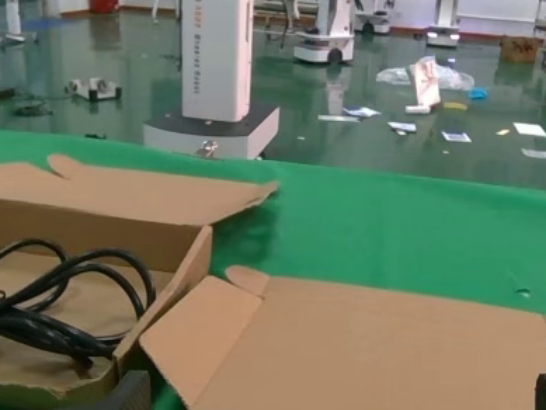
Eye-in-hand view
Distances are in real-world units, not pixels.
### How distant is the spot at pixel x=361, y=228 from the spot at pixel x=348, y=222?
Looks like 2.0 cm.

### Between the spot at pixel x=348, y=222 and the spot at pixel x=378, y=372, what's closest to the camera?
The spot at pixel x=378, y=372 is closer.

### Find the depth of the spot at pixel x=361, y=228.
62.6 cm, roughly.

